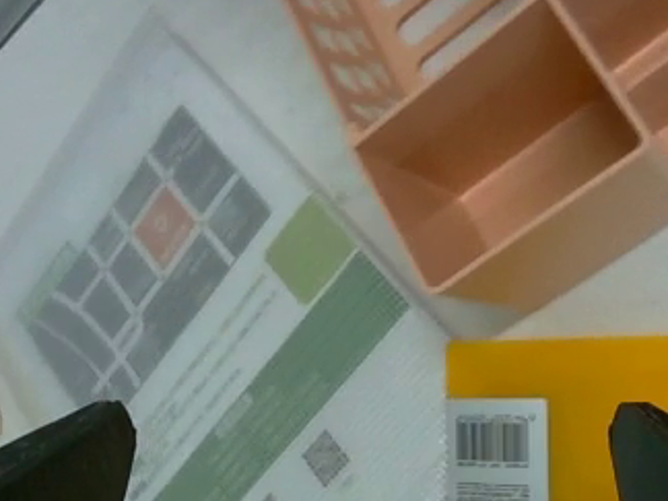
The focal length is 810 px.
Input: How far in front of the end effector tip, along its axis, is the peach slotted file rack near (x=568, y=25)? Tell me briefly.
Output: Around 14.0 cm to go.
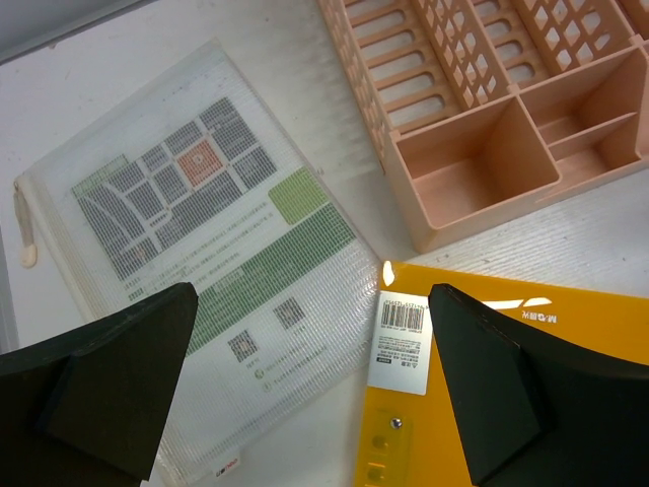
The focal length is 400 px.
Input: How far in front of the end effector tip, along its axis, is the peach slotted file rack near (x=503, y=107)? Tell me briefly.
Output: Around 14.6 cm to go.
